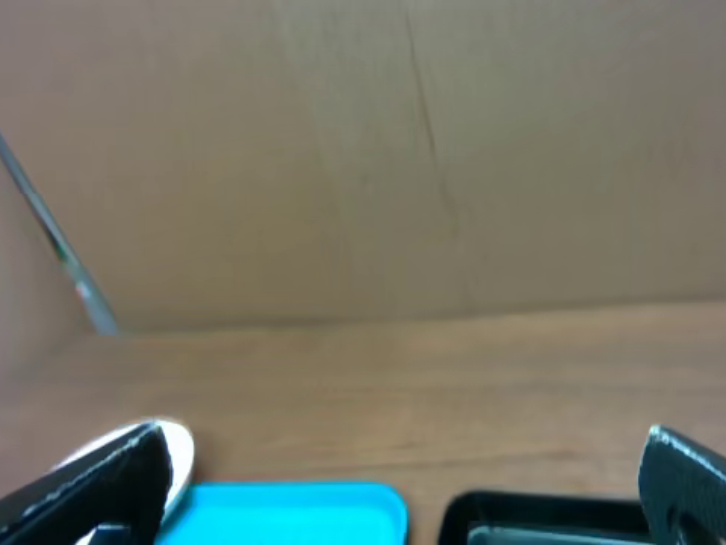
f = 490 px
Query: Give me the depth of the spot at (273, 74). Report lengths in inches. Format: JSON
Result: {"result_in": 25.6}
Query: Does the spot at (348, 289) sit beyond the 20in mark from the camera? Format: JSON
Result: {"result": true}
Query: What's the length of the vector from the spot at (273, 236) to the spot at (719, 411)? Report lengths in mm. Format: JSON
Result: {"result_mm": 620}
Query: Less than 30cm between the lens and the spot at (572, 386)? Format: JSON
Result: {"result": false}
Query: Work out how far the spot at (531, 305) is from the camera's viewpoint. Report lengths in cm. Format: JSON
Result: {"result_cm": 68.4}
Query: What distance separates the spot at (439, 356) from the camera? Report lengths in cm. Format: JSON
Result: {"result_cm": 65.1}
